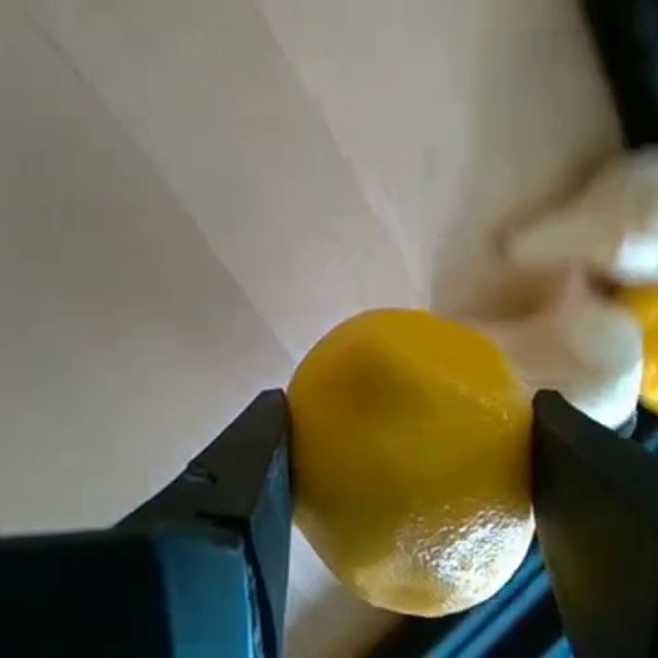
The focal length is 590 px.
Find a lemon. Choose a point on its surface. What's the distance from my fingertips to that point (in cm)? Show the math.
Where the fingertips would meet: pixel (409, 429), depth ≈ 10.9 cm
Lemon: pixel (408, 393), depth ≈ 9.2 cm
Ahead = object depth - fingertip depth = 9.2 - 10.9 = -1.7 cm
Right of the fingertips ≈ -0.2 cm
Down from the fingertips ≈ -0.8 cm
Straight-line distance = sqrt(ahead^2 + right^2 + down^2) = sqrt((-1.7)^2 + (-0.2)^2 + (-0.8)^2) = 1.9 cm
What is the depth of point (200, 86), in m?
0.156
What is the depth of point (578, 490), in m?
0.080
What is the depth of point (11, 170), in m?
0.142
